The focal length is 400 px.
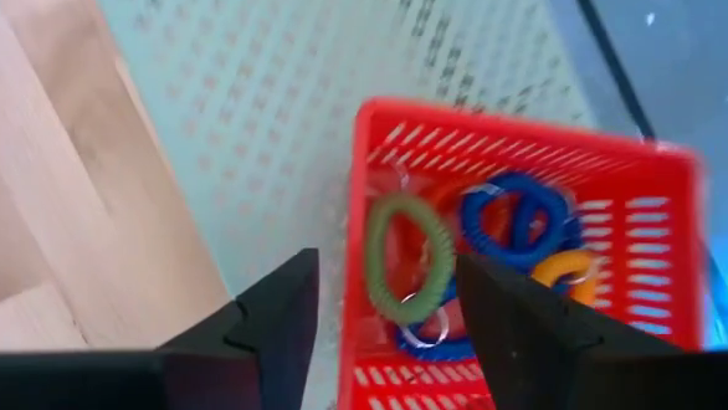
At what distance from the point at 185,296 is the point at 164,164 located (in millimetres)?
95

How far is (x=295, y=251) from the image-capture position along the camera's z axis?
0.31 meters

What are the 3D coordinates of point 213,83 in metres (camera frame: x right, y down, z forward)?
(-0.113, -0.091, 0.298)

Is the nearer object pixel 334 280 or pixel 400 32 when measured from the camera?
pixel 334 280

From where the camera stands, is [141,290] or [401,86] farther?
[401,86]

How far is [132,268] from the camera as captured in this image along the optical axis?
0.903 ft

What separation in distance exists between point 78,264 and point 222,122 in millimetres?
137

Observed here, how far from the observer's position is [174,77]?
0.29m

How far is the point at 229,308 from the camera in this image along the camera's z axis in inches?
2.76

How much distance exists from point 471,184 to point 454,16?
169mm

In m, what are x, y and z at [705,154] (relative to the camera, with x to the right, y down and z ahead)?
(0.368, -0.054, 0.440)

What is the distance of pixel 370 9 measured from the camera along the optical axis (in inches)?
13.34

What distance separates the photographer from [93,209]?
0.27 meters

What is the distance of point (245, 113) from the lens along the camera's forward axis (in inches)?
11.95

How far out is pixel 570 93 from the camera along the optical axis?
0.39m

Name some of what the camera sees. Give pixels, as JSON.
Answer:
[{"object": "red basket", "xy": [655, 250]}]

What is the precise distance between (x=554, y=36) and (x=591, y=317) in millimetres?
395

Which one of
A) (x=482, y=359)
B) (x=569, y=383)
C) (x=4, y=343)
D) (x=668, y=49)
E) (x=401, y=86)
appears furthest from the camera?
(x=668, y=49)
